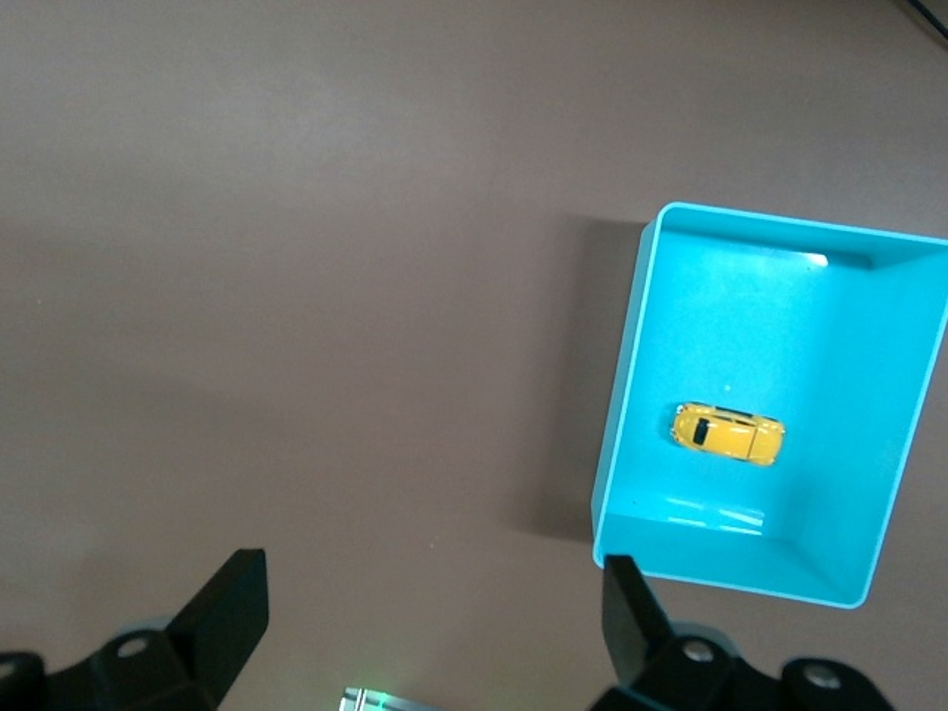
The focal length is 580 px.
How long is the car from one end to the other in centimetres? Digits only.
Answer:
10.4
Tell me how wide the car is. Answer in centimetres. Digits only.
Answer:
4.4
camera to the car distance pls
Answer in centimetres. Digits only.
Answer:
54.6
